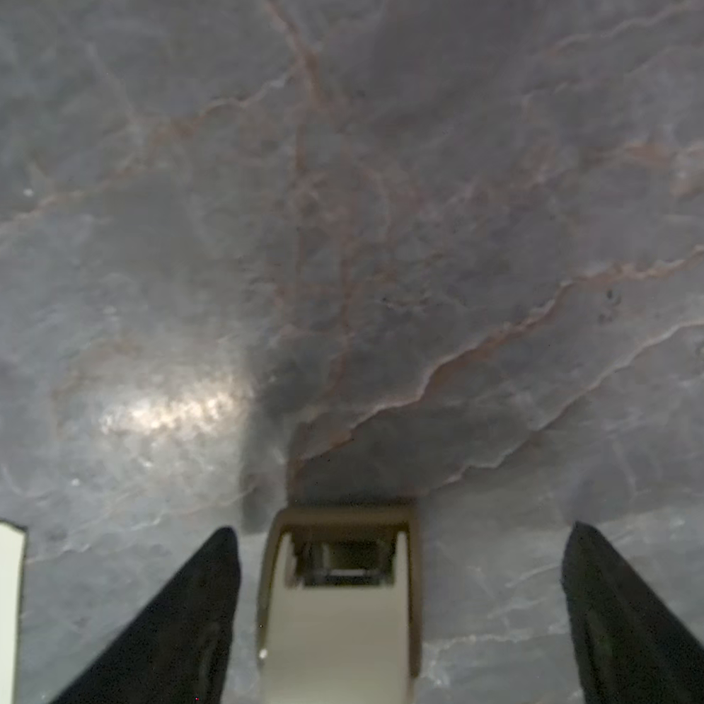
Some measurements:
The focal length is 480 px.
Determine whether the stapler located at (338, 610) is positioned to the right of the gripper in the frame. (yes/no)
No.

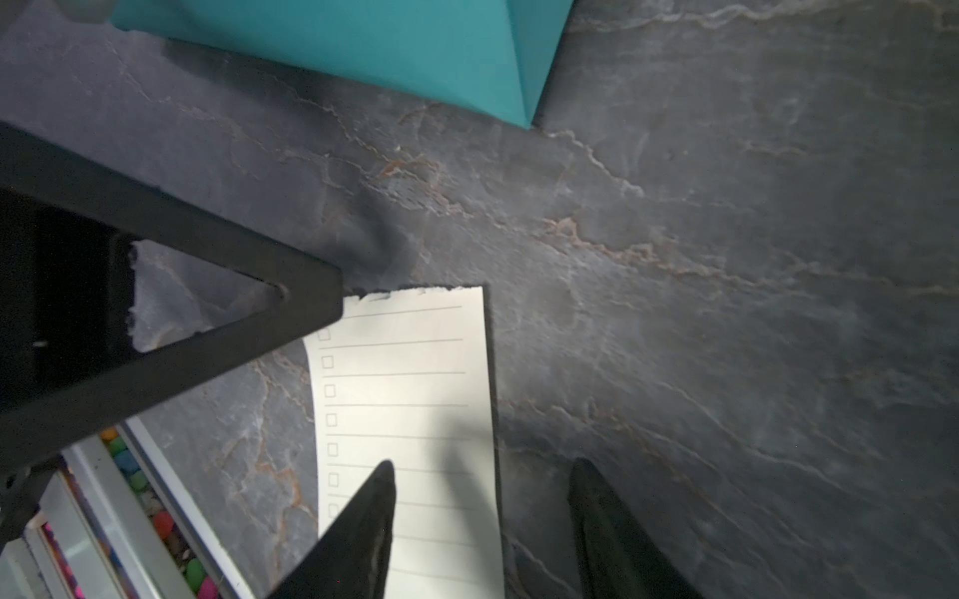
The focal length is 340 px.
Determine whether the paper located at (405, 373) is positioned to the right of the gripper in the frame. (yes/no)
No.

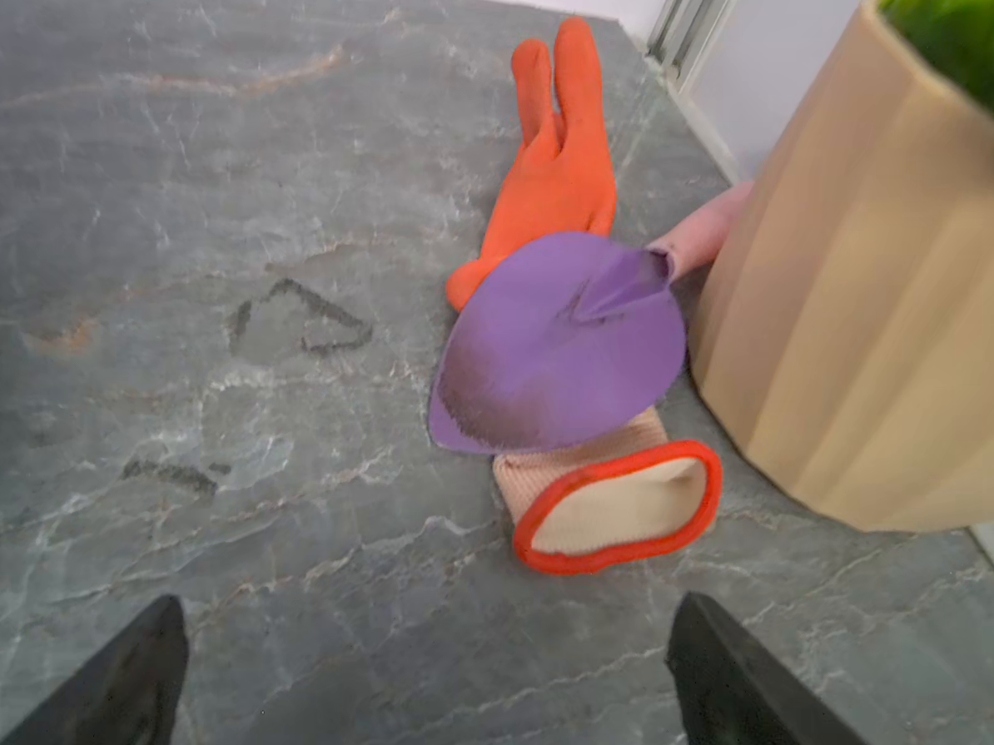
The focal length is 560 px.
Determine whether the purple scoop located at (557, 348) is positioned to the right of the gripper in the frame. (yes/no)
Yes.

